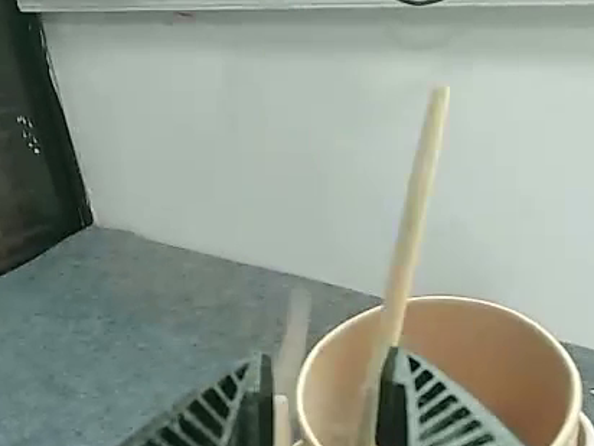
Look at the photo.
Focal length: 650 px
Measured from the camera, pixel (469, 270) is 0.486 m away.
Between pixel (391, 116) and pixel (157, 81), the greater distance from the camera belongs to pixel (157, 81).
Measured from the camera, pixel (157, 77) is 0.591 m away.
